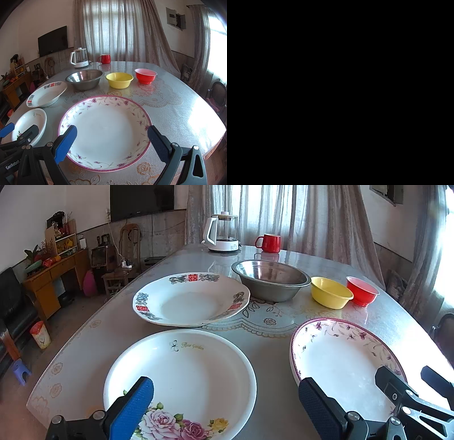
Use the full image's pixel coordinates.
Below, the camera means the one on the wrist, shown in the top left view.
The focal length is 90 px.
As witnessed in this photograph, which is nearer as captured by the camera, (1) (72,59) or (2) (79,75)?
(2) (79,75)

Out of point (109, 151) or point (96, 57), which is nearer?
point (109, 151)

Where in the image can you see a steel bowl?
[85,78]

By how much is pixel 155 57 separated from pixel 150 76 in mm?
1551

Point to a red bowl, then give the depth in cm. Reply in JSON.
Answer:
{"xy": [145, 75], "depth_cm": 36.5}

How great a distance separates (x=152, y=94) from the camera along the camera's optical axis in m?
0.327

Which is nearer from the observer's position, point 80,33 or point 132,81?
point 132,81

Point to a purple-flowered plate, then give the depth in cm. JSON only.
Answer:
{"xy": [105, 128], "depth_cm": 18.6}

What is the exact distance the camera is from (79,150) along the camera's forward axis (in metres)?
0.132

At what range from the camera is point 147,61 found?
1709mm

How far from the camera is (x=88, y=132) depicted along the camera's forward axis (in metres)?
0.176

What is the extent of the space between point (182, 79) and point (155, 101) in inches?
96.13

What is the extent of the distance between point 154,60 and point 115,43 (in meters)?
0.894

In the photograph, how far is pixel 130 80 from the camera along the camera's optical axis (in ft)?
1.091

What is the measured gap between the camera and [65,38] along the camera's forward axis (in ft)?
5.193

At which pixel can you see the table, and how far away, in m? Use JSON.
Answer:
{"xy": [178, 108], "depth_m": 0.244}

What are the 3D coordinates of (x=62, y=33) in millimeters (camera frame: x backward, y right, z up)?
(-1500, -1180, 1453)

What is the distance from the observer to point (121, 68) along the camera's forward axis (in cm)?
62.2

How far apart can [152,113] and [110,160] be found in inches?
6.78

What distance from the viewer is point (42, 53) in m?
1.637

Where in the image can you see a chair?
(217,94)

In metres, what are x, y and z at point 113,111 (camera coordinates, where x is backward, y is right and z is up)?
(-0.236, -0.001, -0.051)

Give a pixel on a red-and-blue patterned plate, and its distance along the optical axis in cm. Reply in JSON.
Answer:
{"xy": [46, 94], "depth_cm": 31.6}
